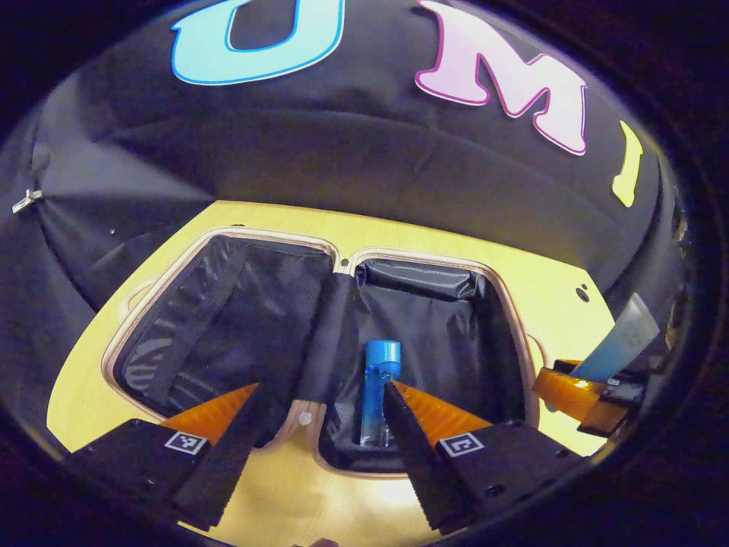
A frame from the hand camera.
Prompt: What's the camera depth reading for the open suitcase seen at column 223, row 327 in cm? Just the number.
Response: 23.9

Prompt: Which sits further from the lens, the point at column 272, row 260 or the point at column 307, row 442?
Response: point at column 272, row 260

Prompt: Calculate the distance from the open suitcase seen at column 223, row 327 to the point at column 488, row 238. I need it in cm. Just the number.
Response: 56.6

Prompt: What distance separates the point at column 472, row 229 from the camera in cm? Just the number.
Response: 51.4

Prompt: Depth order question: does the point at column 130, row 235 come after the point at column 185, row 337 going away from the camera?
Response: yep

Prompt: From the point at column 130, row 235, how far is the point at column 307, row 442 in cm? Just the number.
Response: 67.5

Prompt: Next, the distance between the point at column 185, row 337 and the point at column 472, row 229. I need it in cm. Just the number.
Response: 57.1

